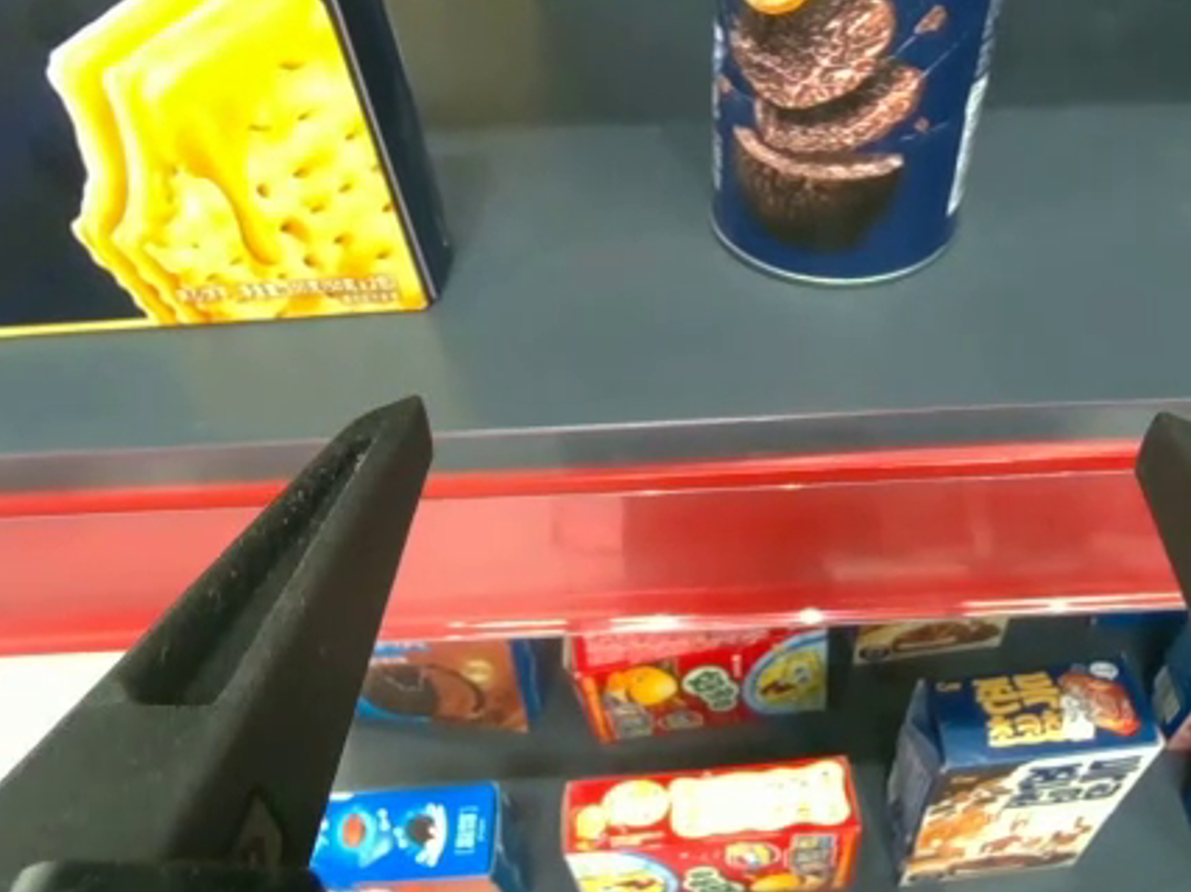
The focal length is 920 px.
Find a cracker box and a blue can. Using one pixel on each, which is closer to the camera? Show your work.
Cracker box: pixel (707, 832), depth ~ 41.4 cm
Blue can: pixel (852, 57), depth ~ 19.7 cm
Comparison: 19.7 < 41.4
Answer: blue can
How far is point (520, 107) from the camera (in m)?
0.296
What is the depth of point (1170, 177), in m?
0.264
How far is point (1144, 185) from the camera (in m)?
0.261
